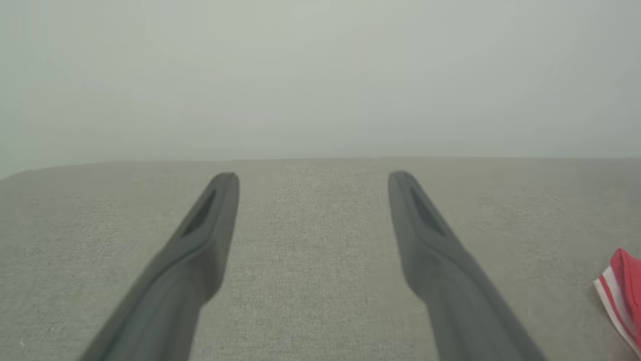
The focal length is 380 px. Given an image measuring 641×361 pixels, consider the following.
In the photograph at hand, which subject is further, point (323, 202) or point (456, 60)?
point (456, 60)

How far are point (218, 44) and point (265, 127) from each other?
0.483ft

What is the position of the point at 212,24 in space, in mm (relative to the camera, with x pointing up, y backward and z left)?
(226, -540, 157)

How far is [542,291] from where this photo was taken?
281mm

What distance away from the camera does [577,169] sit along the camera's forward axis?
448 mm

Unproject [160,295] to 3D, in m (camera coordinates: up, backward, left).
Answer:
(-0.019, -0.066, 0.027)

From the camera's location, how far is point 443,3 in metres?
0.540

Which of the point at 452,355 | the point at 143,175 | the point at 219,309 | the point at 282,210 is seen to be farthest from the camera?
the point at 143,175

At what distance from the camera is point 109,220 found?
0.359 meters

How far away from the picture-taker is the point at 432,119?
636mm

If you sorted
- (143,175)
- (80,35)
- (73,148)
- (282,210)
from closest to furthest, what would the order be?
(282,210) < (143,175) < (80,35) < (73,148)

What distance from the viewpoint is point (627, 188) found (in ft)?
1.356

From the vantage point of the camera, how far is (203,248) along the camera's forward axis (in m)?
0.075

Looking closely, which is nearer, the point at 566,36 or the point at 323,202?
the point at 323,202

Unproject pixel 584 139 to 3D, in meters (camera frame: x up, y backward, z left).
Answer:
(0.075, -0.675, -0.478)

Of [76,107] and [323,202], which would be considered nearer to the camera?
[323,202]

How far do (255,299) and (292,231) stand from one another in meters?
0.080

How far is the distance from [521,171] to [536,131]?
27.1cm

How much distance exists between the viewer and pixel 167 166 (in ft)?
1.509

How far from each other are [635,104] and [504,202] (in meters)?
0.481

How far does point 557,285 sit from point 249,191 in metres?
0.286

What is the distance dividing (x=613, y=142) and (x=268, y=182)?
0.656m

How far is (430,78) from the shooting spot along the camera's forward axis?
59.8 centimetres
